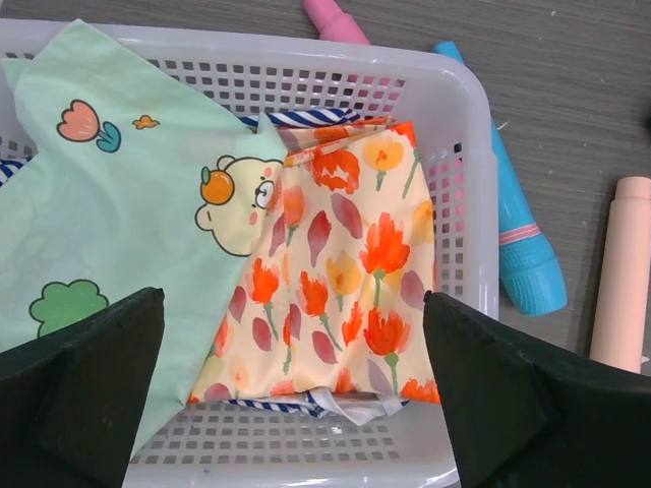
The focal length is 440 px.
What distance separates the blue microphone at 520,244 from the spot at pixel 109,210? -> Around 0.300 m
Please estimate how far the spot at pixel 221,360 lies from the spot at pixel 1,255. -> Around 0.154 m
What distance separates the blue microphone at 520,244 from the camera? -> Around 0.349 m
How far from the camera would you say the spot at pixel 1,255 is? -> Around 0.260 m
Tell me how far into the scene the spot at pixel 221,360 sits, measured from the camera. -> Around 0.299 m
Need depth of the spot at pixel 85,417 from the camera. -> Around 0.092 m
